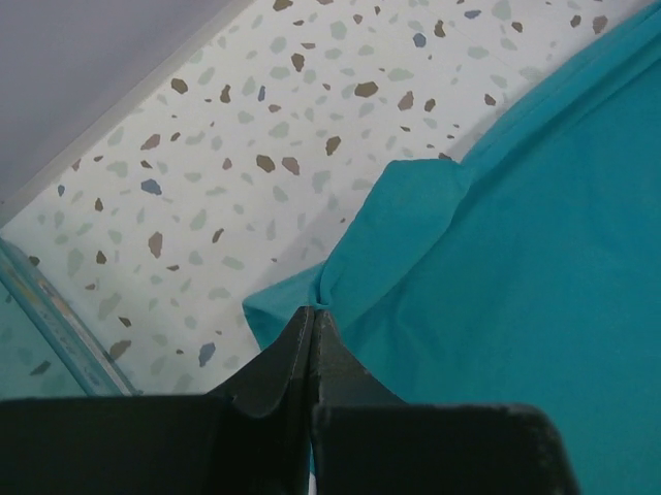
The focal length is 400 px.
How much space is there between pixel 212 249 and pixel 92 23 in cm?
20.6

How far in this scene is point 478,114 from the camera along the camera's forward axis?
0.35 m

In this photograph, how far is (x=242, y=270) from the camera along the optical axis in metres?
0.33

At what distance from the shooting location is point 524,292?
30.7 cm

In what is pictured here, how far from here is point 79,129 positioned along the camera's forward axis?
0.37 m

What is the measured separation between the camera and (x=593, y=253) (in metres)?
0.31

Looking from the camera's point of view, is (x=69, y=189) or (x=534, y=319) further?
(x=69, y=189)

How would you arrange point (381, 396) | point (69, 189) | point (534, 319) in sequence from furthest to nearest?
point (69, 189) → point (534, 319) → point (381, 396)

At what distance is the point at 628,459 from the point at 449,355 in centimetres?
13.7

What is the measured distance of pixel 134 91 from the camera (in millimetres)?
377

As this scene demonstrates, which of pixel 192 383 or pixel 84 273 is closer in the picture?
pixel 192 383

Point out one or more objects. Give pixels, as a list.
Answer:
- bunched sleeve (398,221)

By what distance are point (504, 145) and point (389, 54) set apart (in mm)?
140

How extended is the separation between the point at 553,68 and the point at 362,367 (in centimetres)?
37.4

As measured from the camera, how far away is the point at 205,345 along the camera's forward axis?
317mm

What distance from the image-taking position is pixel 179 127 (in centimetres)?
36.5

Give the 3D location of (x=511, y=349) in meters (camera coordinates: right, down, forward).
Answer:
(0.130, 0.073, 0.298)

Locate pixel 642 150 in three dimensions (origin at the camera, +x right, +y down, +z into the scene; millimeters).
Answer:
(252, -83, 327)
